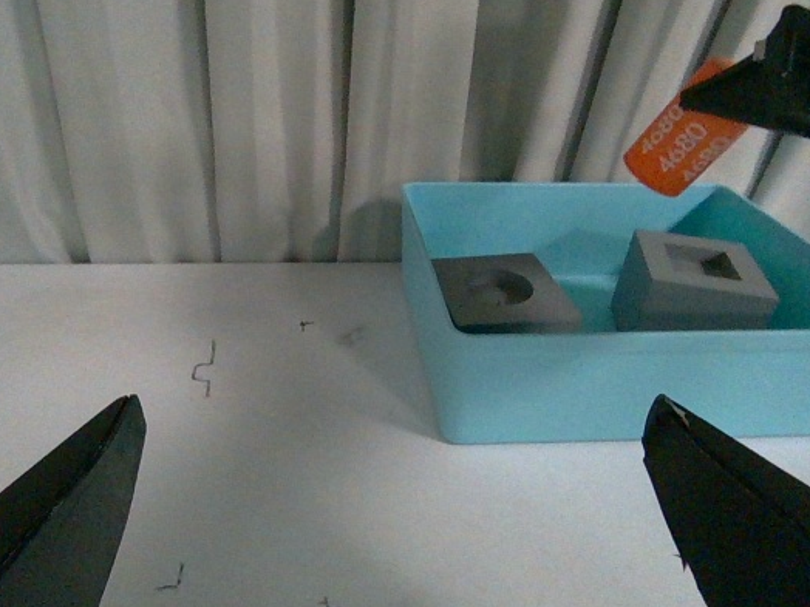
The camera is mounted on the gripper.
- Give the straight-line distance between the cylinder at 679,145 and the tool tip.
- About 12.1 inches.
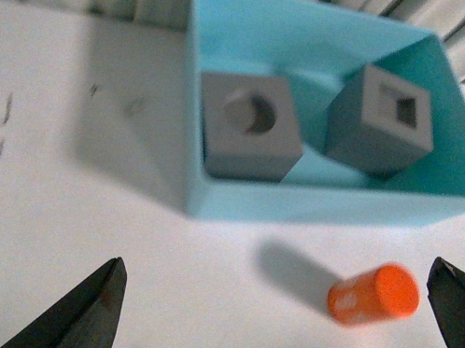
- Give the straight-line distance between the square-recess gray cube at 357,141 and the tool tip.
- About 13.4 inches.
